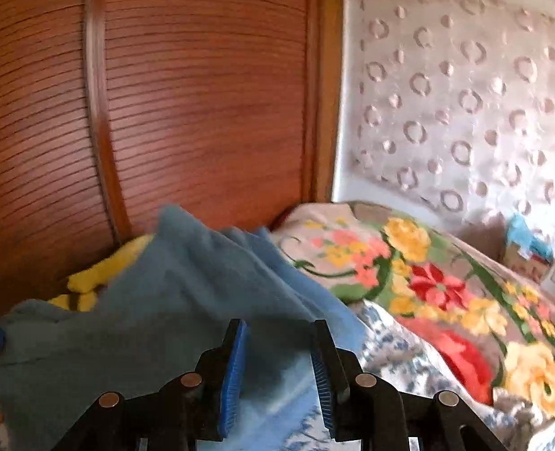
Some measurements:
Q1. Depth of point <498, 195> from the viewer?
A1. Point <498, 195> sits about 130.8 cm away.

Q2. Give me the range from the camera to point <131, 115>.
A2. 57.8 cm from the camera.

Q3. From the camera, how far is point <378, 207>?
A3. It's roughly 111.1 cm from the lens.

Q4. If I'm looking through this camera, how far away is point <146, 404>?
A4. Around 6.1 cm.

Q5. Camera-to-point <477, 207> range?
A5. Close to 144.5 cm.

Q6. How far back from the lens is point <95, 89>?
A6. I'd estimate 49.0 cm.

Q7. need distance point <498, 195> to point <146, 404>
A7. 187.3 cm

